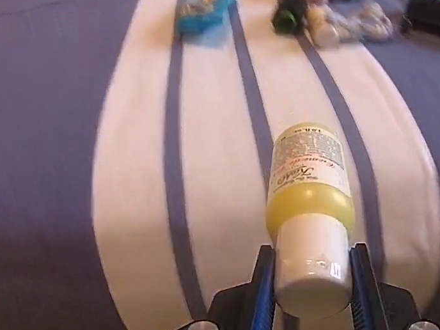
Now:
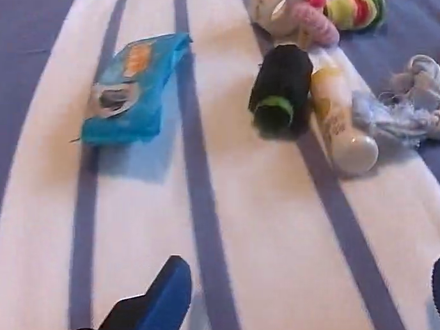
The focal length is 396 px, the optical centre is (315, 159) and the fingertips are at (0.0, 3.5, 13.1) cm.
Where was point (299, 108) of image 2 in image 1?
[298, 22]
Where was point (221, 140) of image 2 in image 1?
[254, 35]
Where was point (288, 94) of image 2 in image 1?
[292, 12]
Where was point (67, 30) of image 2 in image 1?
out of view
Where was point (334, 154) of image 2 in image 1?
[314, 38]
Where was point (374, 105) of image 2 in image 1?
[338, 16]
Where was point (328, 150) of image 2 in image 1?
[311, 38]
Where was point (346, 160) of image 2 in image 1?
[321, 38]
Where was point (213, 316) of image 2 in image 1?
[248, 96]
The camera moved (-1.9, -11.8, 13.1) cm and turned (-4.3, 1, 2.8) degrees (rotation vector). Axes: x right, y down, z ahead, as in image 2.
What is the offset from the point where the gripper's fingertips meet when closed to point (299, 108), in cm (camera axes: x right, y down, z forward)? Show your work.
Same point in image 1: (298, 22)
Lens distortion: too large to triangulate
Depth by eye ≈ 18.5 cm
Right of the camera = (x - centre x) * depth / focal length = (299 - 315) * 18.5 / 396 = -0.7 cm
Down from the camera = (y - centre y) * depth / focal length = (108 - 159) * 18.5 / 396 = -2.4 cm
Offset = (right, down, depth) - fingertips = (-0.7, -2.4, 18.5) - (0.0, 3.5, 13.1) = (-0.7, -5.9, 5.4) cm
Would closing now pinch that exact spot? no
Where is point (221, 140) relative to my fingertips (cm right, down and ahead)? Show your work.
Same point in image 1: (254, 35)
Lens distortion: too large to triangulate
Depth by eye ≈ 18.3 cm
Right of the camera = (x - centre x) * depth / focal length = (221 - 315) * 18.3 / 396 = -4.3 cm
Down from the camera = (y - centre y) * depth / focal length = (140 - 159) * 18.3 / 396 = -0.9 cm
Offset = (right, down, depth) - fingertips = (-4.3, -0.9, 18.3) - (0.0, 3.5, 13.1) = (-4.3, -4.4, 5.2) cm
Would closing now pinch that exact spot? no
